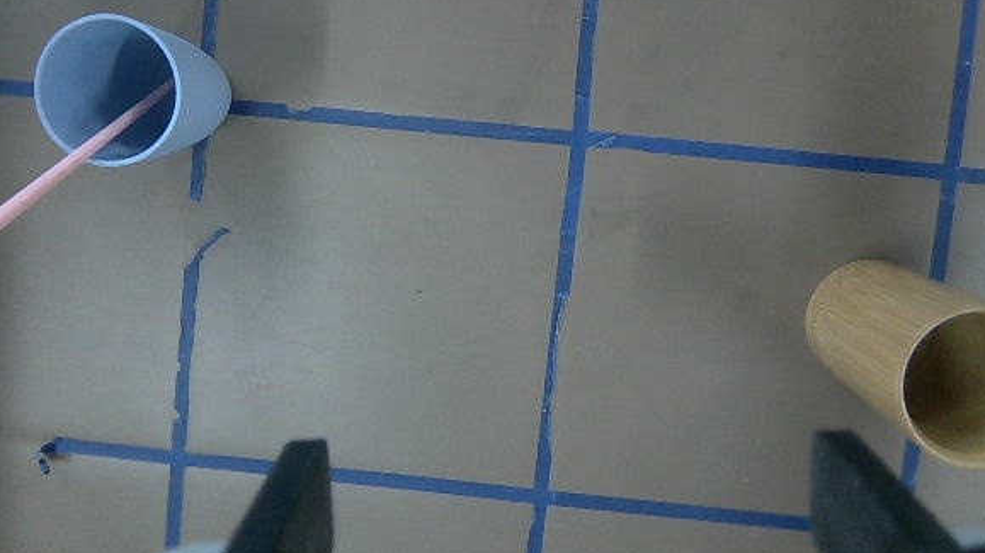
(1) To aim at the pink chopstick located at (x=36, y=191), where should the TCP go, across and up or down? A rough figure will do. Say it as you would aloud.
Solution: left: twenty-four centimetres, up: three centimetres
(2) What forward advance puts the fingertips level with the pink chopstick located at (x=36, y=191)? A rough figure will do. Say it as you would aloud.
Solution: twenty-two centimetres
